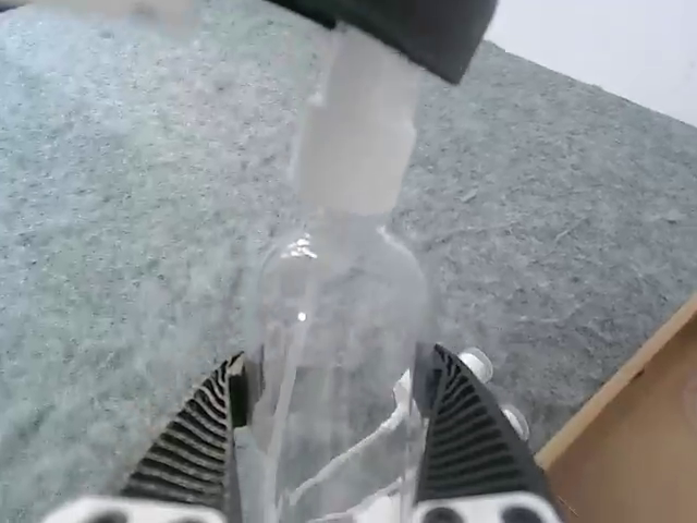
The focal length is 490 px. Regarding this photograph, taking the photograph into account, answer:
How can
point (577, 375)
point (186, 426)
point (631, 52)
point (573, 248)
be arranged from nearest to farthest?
point (186, 426) → point (577, 375) → point (573, 248) → point (631, 52)

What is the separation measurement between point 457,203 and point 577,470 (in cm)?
16.6

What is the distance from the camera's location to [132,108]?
0.369 metres

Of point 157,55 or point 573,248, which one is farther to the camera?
point 157,55

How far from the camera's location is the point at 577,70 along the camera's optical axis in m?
0.413

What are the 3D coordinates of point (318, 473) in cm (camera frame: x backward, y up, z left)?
(-12.6, -5.4, 1.0)

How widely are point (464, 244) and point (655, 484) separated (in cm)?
14.7

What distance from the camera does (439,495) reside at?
0.080m

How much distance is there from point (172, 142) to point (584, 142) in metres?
0.295

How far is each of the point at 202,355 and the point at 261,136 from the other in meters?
0.176

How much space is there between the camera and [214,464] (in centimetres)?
8.2

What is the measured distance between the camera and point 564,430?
17.0 centimetres

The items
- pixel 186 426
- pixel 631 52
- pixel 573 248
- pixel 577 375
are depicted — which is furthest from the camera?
pixel 631 52

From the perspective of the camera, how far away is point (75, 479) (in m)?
0.202

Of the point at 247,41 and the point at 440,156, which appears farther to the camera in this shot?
the point at 247,41

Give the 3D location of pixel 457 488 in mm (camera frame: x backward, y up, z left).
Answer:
(-81, -37, -16)

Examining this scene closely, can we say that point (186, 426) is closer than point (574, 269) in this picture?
Yes

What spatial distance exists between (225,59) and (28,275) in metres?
0.245

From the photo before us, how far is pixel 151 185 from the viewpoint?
1.028 feet

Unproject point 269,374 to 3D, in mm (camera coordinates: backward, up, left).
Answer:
(-115, -26, 21)

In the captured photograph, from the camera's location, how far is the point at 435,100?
387 millimetres

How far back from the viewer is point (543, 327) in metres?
0.255

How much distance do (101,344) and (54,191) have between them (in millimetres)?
128
